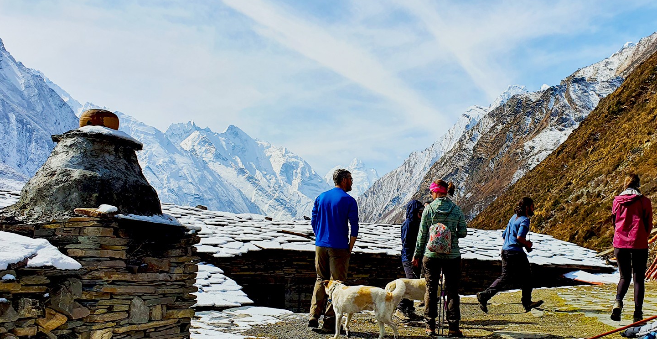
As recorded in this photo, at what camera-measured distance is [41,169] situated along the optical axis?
5923mm

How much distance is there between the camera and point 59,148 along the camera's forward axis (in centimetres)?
592

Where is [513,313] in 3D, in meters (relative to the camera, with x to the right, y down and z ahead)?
(3.07, 2.40, 8.60)

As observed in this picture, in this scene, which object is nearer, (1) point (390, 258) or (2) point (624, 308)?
(2) point (624, 308)

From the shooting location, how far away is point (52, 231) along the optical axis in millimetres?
5155

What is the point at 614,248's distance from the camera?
22.1 ft

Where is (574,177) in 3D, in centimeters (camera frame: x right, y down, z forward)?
(1632, 55, 3416)

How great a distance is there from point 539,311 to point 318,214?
430 centimetres

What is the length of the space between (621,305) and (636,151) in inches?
987

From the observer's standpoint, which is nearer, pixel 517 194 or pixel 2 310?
pixel 2 310

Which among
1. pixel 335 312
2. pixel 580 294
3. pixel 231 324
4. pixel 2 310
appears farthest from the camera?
pixel 580 294

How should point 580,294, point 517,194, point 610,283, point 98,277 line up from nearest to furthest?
point 98,277 → point 580,294 → point 610,283 → point 517,194

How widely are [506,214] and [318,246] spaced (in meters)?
38.0

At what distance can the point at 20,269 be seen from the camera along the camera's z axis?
4.45 meters

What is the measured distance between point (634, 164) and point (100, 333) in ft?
91.6

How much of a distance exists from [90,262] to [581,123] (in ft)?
160

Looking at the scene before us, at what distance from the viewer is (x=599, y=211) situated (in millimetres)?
25937

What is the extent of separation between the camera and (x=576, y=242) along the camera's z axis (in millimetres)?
24747

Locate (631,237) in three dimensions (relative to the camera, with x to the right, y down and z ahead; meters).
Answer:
(3.84, 0.86, 6.50)

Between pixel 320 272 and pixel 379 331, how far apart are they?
1.19 metres

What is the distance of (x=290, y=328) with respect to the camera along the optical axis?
7549mm

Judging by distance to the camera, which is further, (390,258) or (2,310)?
(390,258)

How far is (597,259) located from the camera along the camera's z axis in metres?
15.7
